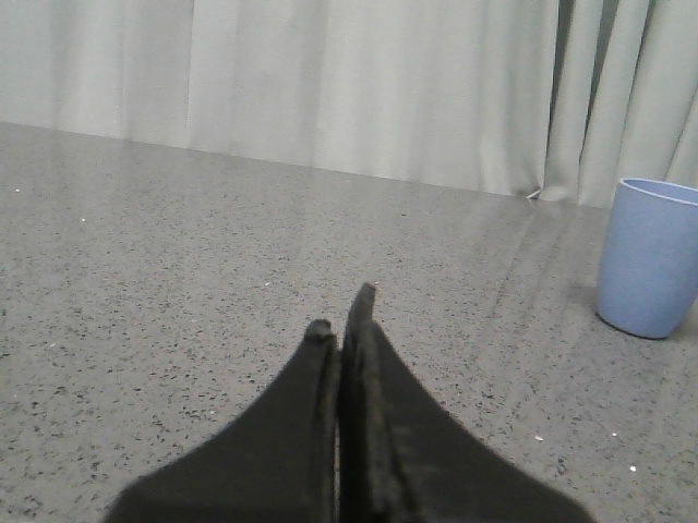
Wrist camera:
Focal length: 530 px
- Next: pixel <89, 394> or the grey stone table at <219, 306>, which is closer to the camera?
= pixel <89, 394>
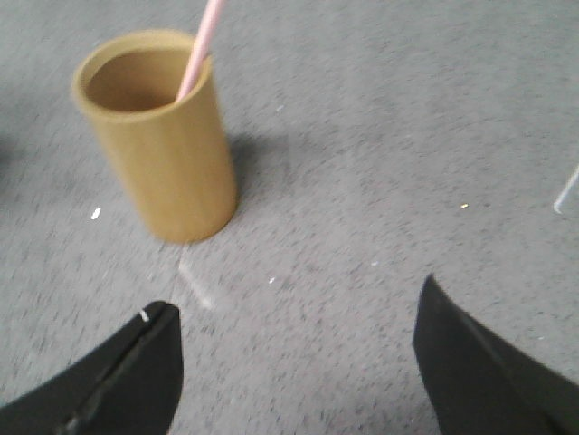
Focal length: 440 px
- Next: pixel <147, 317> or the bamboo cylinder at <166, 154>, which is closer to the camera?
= pixel <147, 317>
